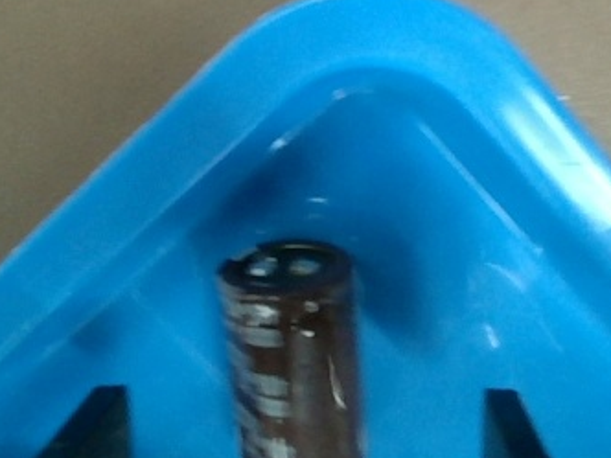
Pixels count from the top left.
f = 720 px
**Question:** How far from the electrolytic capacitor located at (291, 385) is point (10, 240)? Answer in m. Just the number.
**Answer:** 0.079

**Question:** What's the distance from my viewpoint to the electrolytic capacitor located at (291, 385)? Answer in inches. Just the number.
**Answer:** 6.2

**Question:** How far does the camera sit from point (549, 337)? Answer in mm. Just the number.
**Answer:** 176

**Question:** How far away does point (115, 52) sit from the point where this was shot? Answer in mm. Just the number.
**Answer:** 160

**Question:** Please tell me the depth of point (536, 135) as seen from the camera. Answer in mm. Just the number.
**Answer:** 128

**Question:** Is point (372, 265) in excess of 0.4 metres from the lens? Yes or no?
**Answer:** No.

